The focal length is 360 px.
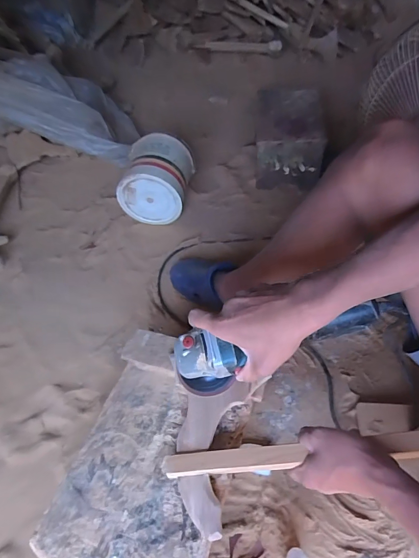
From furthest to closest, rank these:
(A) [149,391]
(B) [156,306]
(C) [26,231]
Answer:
(C) [26,231] → (B) [156,306] → (A) [149,391]

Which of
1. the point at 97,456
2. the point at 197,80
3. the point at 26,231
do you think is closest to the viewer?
the point at 97,456

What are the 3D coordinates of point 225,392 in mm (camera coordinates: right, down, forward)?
(23, 161, 502)

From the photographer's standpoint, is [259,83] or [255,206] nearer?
[255,206]

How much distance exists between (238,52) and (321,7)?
41.3 centimetres

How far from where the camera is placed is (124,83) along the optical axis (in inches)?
58.72

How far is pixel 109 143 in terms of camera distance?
1155 mm

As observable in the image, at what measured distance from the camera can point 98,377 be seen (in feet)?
2.435

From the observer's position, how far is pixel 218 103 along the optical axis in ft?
4.848

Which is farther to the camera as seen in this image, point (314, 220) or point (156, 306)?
point (156, 306)

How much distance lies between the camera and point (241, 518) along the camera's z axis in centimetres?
55.9

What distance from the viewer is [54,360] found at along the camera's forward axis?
30.64 inches

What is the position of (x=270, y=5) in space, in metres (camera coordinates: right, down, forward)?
(0.264, -1.157, 1.566)

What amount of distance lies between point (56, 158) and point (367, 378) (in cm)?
115.0

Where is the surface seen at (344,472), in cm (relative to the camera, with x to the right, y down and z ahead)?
(14.5, 20.8, 37.1)

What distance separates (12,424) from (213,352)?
49.0 cm

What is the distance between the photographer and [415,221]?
35.1 centimetres

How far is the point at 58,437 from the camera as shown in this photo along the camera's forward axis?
2.201 feet

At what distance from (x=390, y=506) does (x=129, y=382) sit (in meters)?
0.384

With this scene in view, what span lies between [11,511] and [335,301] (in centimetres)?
62.4

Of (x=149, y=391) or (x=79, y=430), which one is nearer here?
(x=149, y=391)

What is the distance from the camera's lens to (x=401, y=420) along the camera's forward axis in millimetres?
619

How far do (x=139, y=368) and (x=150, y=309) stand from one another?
0.286 meters
